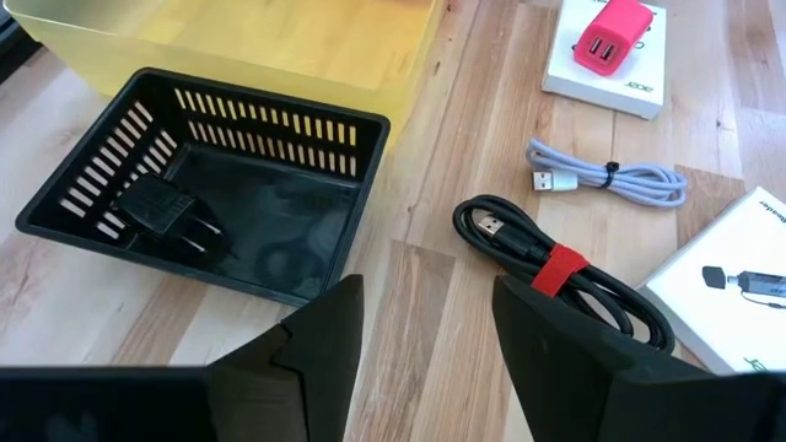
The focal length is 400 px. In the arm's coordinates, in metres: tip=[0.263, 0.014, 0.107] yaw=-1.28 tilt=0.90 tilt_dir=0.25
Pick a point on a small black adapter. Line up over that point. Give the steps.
Small black adapter: pixel (161, 210)
Where the gripper would land: (404, 376)
Gap right in the picture ≈ -0.132 m
Gap up in the picture ≈ 0.076 m
Picture right, in the arm's axes = (cos(yaw), sin(yaw)) = (cos(-1.28), sin(-1.28)) = (0.287, -0.958)
Picture up, in the arm's axes = (-sin(yaw), cos(yaw)) = (0.958, 0.287)
Move = gap right · picture right + gap up · picture up = -0.132 · (0.287, -0.958) + 0.076 · (0.958, 0.287) = (0.035, 0.148) m
Target = tip + move = (0.263, 0.014) + (0.035, 0.148) = (0.298, 0.162) m
Length of the move = √(0.035² + 0.148²) = 0.152 m
Lined up already (within 0.02 m)? 0.152 ≥ 0.02, so no
